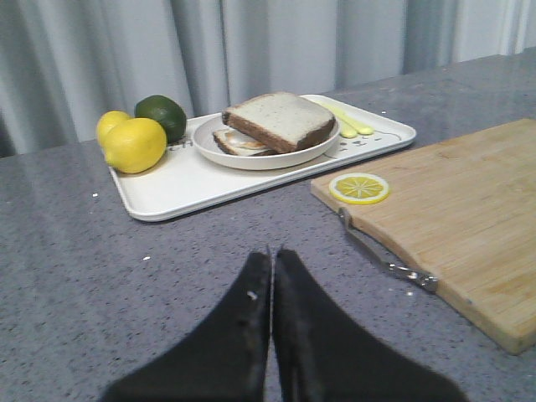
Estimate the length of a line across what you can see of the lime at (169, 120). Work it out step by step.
Real size ≈ 7.6 cm
Edges: (143, 98), (184, 133)
Size in pixels = sqrt((184 - 143)^2 + (133 - 98)^2) = 54 px
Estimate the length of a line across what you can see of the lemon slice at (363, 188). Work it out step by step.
Real size ≈ 5.9 cm
Edges: (328, 188), (389, 188)
Size in pixels = 389 - 328 = 61 px
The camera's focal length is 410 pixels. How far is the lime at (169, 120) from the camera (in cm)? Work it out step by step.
Distance = focal length * real size / size in pixels = 410 * 7.6 / 54 = 57.7 cm
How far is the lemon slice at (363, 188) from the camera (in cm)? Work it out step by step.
Distance = focal length * real size / size in pixels = 410 * 5.9 / 61 = 39.7 cm
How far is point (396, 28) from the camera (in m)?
0.837
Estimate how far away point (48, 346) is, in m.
0.280
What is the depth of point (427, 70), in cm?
86.0
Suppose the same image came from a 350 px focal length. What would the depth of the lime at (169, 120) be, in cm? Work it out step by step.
Distance = focal length * real size / size in pixels = 350 * 7.6 / 54 = 49.3 cm
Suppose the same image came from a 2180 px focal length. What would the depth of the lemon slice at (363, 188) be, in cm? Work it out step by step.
Distance = focal length * real size / size in pixels = 2180 * 5.9 / 61 = 210.9 cm
